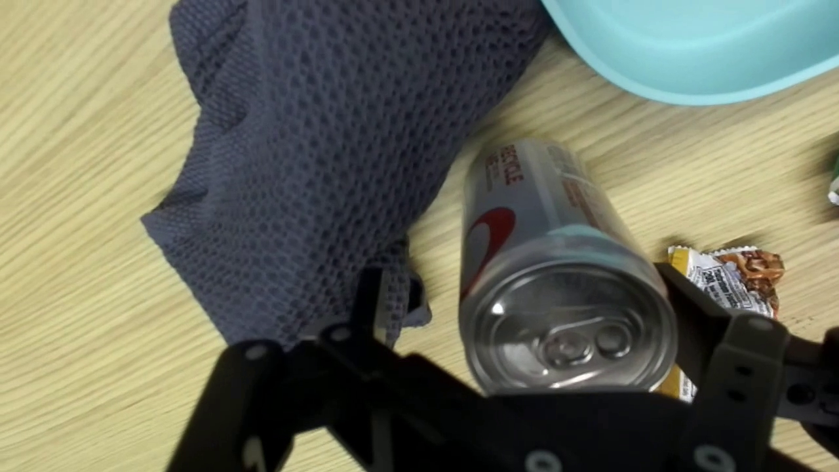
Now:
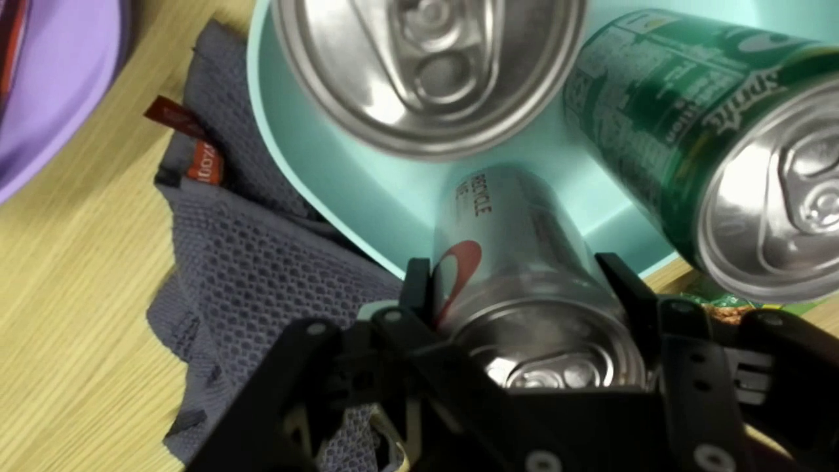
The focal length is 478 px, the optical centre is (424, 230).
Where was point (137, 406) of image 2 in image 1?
[118, 176]
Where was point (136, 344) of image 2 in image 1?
[142, 76]
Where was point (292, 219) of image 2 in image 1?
out of view
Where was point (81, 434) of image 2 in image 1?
[38, 204]
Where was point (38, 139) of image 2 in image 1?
out of view
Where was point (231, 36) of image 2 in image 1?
out of view
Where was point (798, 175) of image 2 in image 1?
out of view
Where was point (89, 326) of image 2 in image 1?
[90, 31]
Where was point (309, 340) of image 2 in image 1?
on the gripper
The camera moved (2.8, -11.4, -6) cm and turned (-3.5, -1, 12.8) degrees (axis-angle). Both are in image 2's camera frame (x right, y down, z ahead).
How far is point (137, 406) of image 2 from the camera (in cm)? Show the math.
In image 1: (118, 176)
Lens distortion: small
With the camera's turn undone = (118, 176) rotated by (3.5, 1, -12.8) degrees = (121, 215)
Shift in y = 215 - 406 = -191 px
Pixels from centre = 215 - 230 = -15 px
Depth = (focal length × move down - pixels from centre × move ahead) / shift = (478 × (-11.4) - (-15) × (-6)) / (-191) = (-5449.2 - 90) / (-191) = -5539.2 / (-191) = 29.0 cm
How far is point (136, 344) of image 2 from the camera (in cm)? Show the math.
In image 1: (142, 76)
Lens distortion: small
With the camera's turn undone = (142, 76) rotated by (3.5, 1, -12.8) degrees = (118, 112)
Shift in y = 112 - 344 = -232 px
Pixels from centre = 112 - 230 = -118 px
Depth = (focal length × move down - pixels from centre × move ahead) / shift = (478 × (-11.4) - (-118) × (-6)) / (-232) = (-5449.2 - 708) / (-232) = -6157.2 / (-232) = 26.5 cm
